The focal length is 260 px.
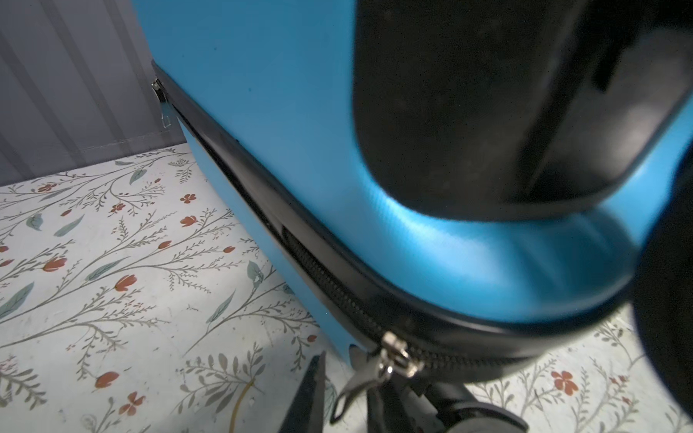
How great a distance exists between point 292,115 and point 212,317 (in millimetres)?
172

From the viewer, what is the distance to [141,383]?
156 mm

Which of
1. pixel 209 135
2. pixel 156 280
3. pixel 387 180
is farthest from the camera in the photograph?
pixel 156 280

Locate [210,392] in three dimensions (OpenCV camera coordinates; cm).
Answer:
(-8.2, 9.9, 15.4)

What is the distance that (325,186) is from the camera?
7.3cm

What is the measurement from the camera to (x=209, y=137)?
15.2 cm

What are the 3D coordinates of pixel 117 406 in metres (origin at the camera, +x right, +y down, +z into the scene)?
(-0.133, 0.103, 0.147)

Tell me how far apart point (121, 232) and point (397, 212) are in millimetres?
303

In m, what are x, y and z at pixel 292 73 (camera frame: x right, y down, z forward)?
(-0.014, -0.034, 0.065)

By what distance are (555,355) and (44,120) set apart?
0.587m

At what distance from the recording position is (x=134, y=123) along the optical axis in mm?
385

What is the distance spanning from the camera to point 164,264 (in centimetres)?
22.3

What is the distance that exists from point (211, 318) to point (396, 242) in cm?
18.1

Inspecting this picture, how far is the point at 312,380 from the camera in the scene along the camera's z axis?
77 mm

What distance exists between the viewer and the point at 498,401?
0.151 m

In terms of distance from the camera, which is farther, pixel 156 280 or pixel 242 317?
pixel 156 280

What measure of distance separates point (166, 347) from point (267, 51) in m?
0.190

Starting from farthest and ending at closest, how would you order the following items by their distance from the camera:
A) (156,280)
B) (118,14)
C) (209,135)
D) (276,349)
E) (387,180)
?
(118,14), (156,280), (276,349), (209,135), (387,180)

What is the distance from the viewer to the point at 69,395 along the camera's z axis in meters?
0.151

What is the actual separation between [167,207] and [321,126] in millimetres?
287

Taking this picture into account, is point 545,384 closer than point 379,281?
No

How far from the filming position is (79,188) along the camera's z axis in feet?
0.995

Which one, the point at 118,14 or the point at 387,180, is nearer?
the point at 387,180
